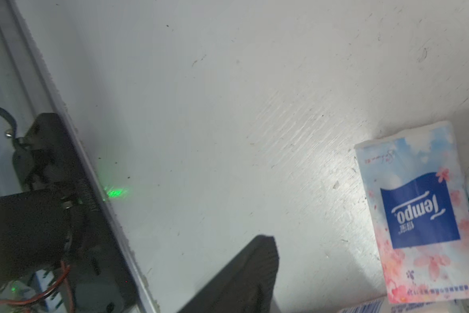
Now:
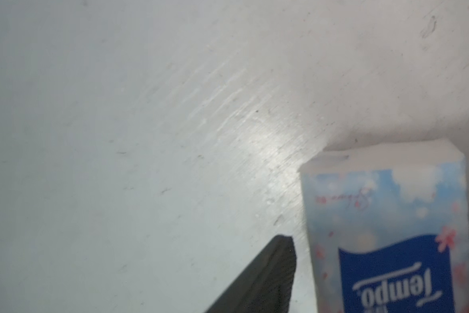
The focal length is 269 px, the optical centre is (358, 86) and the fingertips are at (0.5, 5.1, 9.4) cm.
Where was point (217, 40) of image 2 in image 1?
[301, 75]
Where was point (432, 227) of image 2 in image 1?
[432, 168]
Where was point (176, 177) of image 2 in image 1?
[279, 157]
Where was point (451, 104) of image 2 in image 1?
[441, 103]
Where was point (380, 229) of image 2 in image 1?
[402, 173]
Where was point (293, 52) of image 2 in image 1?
[342, 78]
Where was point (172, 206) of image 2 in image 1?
[276, 176]
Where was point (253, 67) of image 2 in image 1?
[320, 89]
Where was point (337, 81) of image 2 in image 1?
[368, 94]
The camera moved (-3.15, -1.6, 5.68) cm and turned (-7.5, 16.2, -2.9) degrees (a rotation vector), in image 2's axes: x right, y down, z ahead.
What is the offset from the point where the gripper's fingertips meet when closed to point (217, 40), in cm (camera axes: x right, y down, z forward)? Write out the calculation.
Match in image 1: (301, 75)
Lens distortion: small
Corrected for the turn = (301, 75) rotated by (7.5, -16.2, 2.9) degrees = (214, 31)
Disparity in y = 31 − 40 = -9 px, too small to triangulate
Depth ≈ 10.3 cm
Right of the camera = (x − centre x) × depth ÷ focal length = (217 − 358) × 10.3 ÷ 269 = -5.4 cm
Down from the camera = (y − centre y) × depth ÷ focal length = (40 − 86) × 10.3 ÷ 269 = -1.8 cm
From the fingertips = (right, down, depth) − fingertips = (-5.4, -1.8, 10.3) − (0.5, 5.1, 9.4) = (-5.9, -6.9, 0.9) cm
If I closed now, would that point be between the fingertips? no
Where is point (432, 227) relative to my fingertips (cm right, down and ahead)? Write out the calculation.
Match in image 1: (432, 168)
Lens distortion: small
Corrected for the turn = (432, 168) rotated by (7.5, -16.2, 2.9) degrees = (350, 130)
Disparity in y = 130 − 227 = -97 px
Pixels from centre = 130 − 86 = 44 px
Depth = (focal length × move down − pixels from centre × move ahead) ÷ disparity = (269 × (-1.6) − 44 × 5.68) ÷ (-97) = (-430.4 − 249.92) ÷ (-97) = -680.32 ÷ (-97) = 7.0 cm
Right of the camera ≈ 1.9 cm
Down from the camera ≈ 3.4 cm
From the fingertips = (right, down, depth) − fingertips = (1.9, 3.4, 7.0) − (0.5, 5.1, 9.4) = (1.4, -1.7, -2.4) cm
If I closed now, would that point be between the fingertips? no
